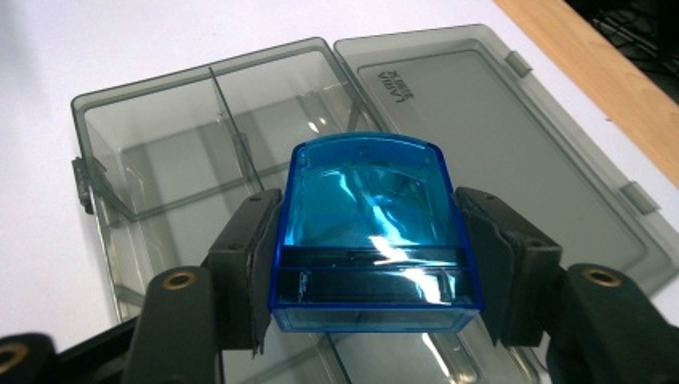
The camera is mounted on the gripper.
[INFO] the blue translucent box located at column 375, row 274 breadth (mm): 47
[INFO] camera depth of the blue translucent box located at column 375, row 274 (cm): 8
